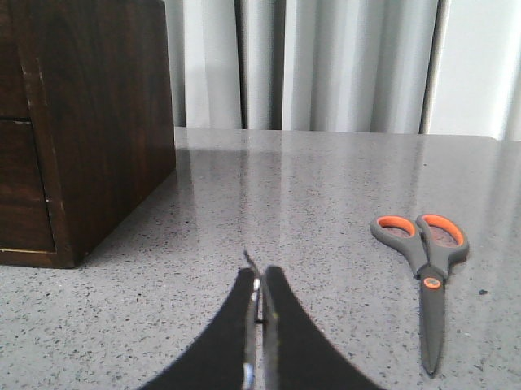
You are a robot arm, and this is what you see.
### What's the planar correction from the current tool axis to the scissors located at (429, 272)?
right: 12.3 cm; down: 9.2 cm

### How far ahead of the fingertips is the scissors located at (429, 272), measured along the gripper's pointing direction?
15.3 cm

